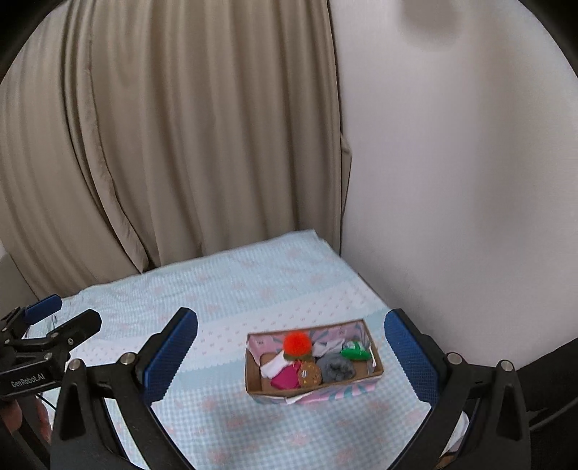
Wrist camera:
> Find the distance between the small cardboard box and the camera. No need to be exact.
About 49 cm
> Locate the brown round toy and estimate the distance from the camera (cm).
(309, 374), 49 cm
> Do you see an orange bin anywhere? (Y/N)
N
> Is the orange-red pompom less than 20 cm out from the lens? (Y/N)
N
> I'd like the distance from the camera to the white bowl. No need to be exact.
No white bowl in this image
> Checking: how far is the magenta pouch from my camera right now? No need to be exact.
About 51 cm
